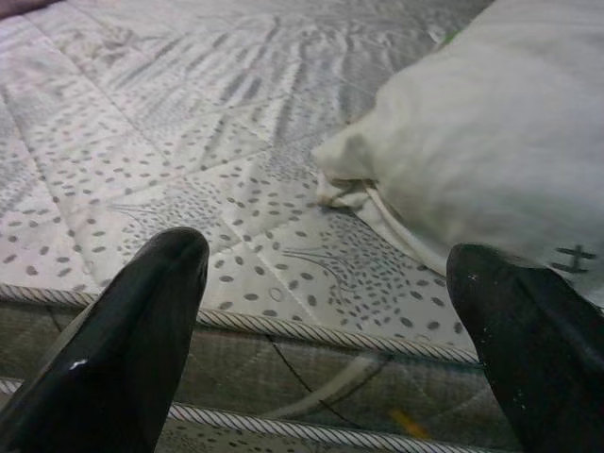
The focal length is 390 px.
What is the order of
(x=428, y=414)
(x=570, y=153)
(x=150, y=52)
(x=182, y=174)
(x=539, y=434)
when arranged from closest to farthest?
(x=539, y=434)
(x=570, y=153)
(x=428, y=414)
(x=182, y=174)
(x=150, y=52)

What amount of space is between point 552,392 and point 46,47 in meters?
0.74

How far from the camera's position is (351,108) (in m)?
0.48

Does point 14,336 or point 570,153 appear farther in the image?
point 14,336

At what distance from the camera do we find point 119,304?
65 mm

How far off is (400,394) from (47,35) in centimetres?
74.2

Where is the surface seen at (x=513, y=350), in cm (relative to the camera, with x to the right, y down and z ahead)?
(4.0, 2.4, 7.3)

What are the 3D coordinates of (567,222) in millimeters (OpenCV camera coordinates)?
(142, -3, 207)

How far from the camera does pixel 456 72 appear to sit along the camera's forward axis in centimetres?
26.5

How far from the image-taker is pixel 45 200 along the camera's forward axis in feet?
1.04

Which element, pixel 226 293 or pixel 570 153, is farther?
pixel 226 293

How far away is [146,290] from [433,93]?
246 millimetres

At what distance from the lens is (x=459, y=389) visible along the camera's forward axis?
23.4 centimetres

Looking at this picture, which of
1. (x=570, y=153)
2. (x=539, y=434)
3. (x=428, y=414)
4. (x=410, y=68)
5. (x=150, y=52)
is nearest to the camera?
(x=539, y=434)

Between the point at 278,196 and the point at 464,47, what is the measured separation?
0.18 meters

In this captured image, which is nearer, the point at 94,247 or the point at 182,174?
the point at 94,247

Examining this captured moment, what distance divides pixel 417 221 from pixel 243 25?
0.63m

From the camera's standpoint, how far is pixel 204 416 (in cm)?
25.6

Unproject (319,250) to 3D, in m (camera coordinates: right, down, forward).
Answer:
(0.011, 0.018, 0.290)

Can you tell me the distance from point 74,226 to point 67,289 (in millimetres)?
64

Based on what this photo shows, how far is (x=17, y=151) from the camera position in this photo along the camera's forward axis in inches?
14.45

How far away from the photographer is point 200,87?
1.649 feet

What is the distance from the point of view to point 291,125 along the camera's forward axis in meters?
0.44
